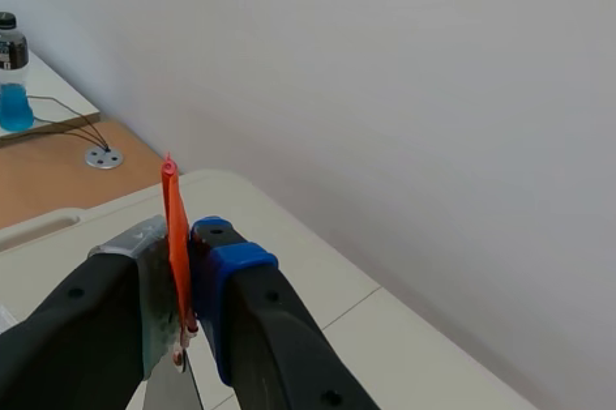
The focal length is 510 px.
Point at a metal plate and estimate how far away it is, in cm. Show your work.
Location: (98, 158)
Edges: (85, 157), (123, 157)
Span in the image = 123 − 85 = 38 px
Actual span ≈ 7.4 cm
Depth = focal length × actual span / span in the image = 510 × 7.4 / 38 = 99.3 cm
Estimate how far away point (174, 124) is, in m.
0.98
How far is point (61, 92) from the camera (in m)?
1.16
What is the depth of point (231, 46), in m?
0.80
